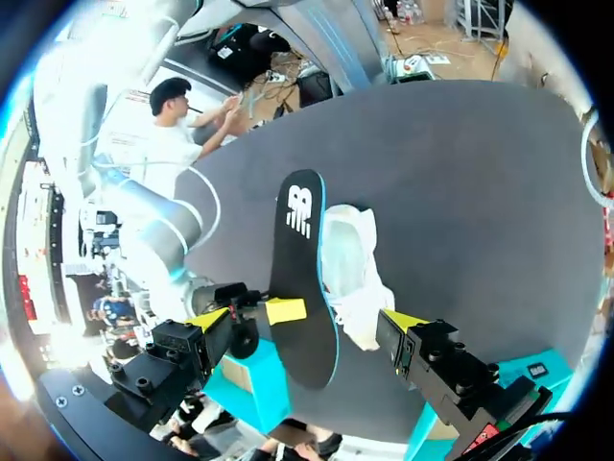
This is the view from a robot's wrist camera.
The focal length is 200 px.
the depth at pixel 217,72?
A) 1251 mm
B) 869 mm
A
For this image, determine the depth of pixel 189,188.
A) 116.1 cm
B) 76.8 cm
B
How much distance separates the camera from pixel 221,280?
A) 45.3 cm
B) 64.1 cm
B
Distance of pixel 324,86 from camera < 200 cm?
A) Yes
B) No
A
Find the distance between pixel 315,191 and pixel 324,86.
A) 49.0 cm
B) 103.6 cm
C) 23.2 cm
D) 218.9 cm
B
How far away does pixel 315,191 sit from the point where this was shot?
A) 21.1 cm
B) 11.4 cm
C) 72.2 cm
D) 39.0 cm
A
